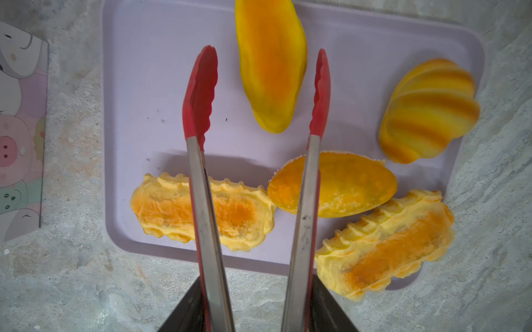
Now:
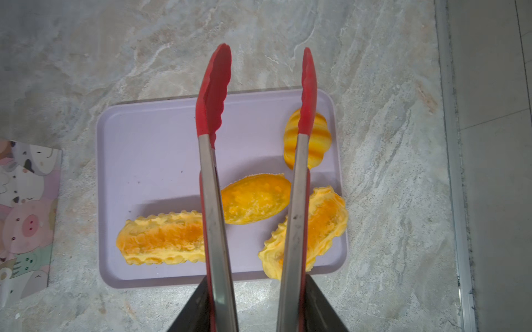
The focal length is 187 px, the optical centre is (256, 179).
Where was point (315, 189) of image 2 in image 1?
[419, 193]
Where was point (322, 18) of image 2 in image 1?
out of view
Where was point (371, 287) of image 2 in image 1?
[427, 310]
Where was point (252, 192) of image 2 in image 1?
[338, 181]
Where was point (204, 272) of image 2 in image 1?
[237, 254]
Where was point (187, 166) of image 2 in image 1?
[235, 112]
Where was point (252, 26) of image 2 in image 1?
out of view
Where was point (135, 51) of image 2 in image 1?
out of view
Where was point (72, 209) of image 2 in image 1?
[67, 137]
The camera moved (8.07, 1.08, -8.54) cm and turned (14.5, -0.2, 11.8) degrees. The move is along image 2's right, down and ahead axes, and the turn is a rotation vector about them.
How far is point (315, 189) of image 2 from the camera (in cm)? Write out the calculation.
In image 1: (419, 193)
Lens distortion: small
Without the rotation = (419, 193) rotated by (-14.5, 0.2, -11.8) degrees = (429, 206)
Disparity in x = 429 - 315 = 114 px
Pixels from centre = 429 - 256 = 173 px
Depth = (focal length × move right - pixels from centre × move ahead) / disparity = (187 × 8.07 - 173 × (-8.54)) / 114 = (1509.09 - (-1477.42)) / 114 = 2986.51 / 114 = 26.2 cm
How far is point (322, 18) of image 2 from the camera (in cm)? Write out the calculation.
In image 1: out of view, so can't triangulate
Estimated depth ≈ 31.5 cm
